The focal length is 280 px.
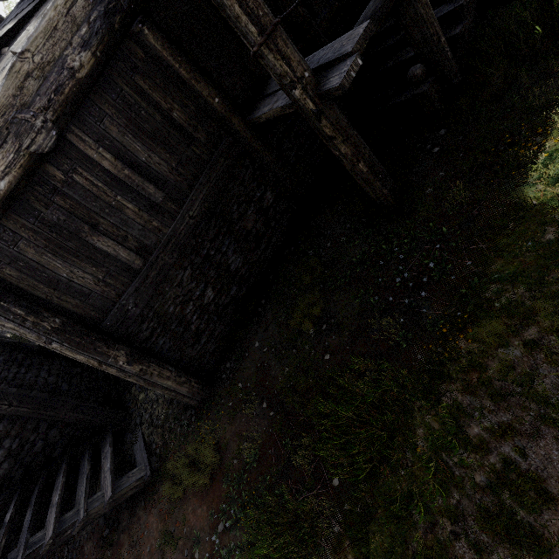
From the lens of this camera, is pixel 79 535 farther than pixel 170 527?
Yes

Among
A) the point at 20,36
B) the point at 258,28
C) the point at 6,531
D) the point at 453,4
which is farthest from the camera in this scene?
the point at 6,531

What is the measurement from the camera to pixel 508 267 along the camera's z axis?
319 centimetres

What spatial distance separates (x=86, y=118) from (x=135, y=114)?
73cm

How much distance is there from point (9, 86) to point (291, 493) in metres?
7.00

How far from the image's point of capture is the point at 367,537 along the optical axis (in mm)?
3002

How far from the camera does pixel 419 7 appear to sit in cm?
419

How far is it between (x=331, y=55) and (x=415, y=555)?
5788 millimetres

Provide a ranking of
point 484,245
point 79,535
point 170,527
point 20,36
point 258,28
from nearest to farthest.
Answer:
point 258,28 → point 484,245 → point 20,36 → point 170,527 → point 79,535

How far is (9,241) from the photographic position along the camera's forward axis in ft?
14.2

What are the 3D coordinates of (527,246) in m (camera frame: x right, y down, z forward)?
(2.79, -0.37, 3.15)

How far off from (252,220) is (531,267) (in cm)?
459

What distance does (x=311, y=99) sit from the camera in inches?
148

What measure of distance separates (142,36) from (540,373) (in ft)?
22.4

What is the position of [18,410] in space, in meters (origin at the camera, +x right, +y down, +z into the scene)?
(-6.11, 3.06, 6.55)

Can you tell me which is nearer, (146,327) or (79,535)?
(146,327)

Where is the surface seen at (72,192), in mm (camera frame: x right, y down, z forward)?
(-3346, -1402, 4508)

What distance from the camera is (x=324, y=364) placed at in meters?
4.54

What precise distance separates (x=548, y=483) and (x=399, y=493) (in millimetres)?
1189

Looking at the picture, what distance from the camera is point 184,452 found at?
5.94 metres

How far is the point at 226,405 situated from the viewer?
5.59 metres

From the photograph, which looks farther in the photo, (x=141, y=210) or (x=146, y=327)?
(x=146, y=327)

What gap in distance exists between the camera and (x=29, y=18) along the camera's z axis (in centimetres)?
455
